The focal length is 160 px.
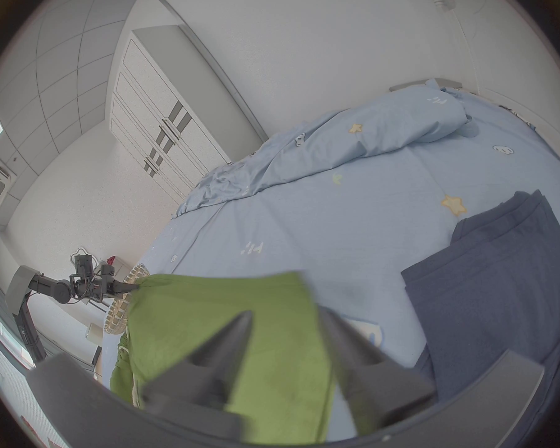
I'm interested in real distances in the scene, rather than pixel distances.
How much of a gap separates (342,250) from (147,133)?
2.017m

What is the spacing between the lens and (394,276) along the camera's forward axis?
14.2 cm

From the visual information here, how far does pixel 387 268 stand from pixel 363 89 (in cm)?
131.5

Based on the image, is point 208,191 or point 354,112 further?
point 208,191

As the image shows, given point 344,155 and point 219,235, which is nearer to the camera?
point 344,155

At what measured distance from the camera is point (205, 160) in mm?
1291

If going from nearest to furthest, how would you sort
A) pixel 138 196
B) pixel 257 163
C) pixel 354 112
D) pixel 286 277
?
pixel 286 277 < pixel 354 112 < pixel 257 163 < pixel 138 196

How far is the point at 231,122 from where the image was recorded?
122.0 cm

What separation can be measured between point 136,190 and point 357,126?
2.805 metres

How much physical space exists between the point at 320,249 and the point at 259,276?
0.344 feet

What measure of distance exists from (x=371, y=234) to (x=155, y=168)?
7.685 ft

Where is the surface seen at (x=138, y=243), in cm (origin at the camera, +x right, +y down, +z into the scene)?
(-244.6, 32.3, 220.3)

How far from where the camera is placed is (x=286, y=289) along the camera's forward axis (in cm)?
17.3

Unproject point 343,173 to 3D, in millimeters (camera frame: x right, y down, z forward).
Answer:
(138, -111, 331)

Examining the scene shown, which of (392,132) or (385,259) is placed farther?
(392,132)

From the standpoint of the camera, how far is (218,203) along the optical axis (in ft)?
2.115

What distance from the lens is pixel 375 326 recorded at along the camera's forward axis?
0.398 ft

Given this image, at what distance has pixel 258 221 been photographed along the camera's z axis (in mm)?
371

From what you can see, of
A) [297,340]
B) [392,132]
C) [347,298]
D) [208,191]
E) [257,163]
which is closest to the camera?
[297,340]

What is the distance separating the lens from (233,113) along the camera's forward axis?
124.1cm

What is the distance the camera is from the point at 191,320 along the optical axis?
19.4 cm

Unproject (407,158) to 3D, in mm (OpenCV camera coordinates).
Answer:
(248, -129, 250)

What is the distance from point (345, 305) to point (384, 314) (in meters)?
0.041
